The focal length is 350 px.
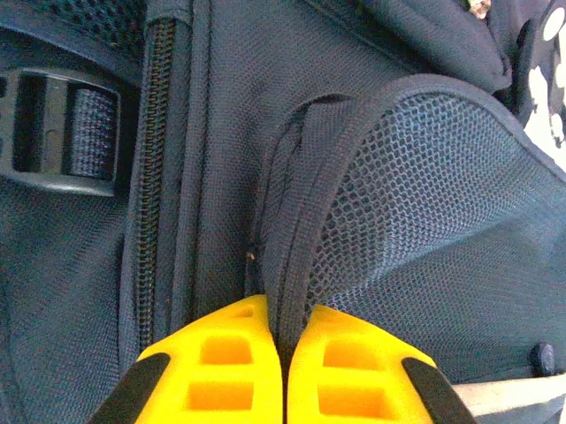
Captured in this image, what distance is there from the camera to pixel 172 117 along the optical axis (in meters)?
0.090

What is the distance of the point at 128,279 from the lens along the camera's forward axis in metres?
0.090

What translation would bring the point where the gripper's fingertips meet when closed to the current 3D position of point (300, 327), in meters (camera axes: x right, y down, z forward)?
(0.003, -0.005, -0.022)

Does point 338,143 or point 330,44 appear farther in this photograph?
point 330,44

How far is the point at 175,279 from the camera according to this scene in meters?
0.091

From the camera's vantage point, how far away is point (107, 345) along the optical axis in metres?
0.093

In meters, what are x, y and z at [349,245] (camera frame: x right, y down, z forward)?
(0.016, 0.008, 0.083)

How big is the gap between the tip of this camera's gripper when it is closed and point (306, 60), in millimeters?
83

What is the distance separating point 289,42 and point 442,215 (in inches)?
2.87

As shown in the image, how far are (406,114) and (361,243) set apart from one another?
0.112ft

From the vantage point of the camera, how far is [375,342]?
0.226 feet

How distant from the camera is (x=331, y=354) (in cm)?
7.1

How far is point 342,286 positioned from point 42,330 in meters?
0.082

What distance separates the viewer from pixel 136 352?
9.1cm

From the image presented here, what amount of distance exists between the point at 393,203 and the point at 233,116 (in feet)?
0.164

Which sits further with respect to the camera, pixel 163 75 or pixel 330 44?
pixel 330 44

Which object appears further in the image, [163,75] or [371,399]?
[163,75]

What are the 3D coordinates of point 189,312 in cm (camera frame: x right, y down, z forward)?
(-2.5, 2.7, 9.3)

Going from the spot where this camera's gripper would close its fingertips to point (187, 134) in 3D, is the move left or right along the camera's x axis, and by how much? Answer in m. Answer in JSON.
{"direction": "left", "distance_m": 0.025}

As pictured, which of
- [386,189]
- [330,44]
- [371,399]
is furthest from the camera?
[330,44]

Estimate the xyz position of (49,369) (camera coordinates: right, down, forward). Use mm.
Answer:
(-63, 43, 93)

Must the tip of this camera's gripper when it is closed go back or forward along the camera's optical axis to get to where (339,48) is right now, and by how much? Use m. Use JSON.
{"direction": "forward", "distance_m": 0.030}

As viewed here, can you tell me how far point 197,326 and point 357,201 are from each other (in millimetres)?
46

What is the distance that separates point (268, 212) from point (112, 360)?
0.193 ft

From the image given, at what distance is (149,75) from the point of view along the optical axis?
0.088m

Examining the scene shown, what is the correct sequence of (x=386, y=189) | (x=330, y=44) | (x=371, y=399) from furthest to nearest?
1. (x=330, y=44)
2. (x=386, y=189)
3. (x=371, y=399)

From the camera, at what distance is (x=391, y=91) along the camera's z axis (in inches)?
3.28
